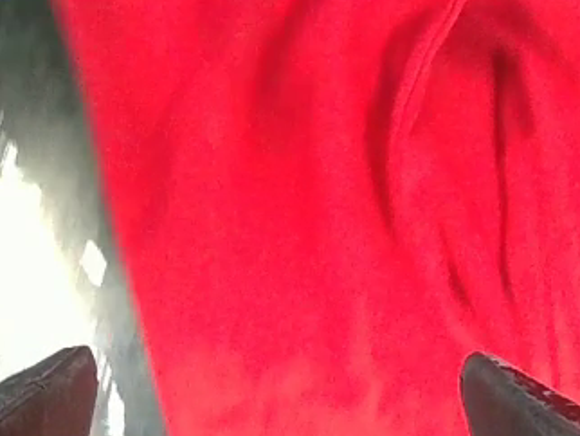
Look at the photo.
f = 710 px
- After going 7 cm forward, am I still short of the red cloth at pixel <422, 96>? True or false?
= True
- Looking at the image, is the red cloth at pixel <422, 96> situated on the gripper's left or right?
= right
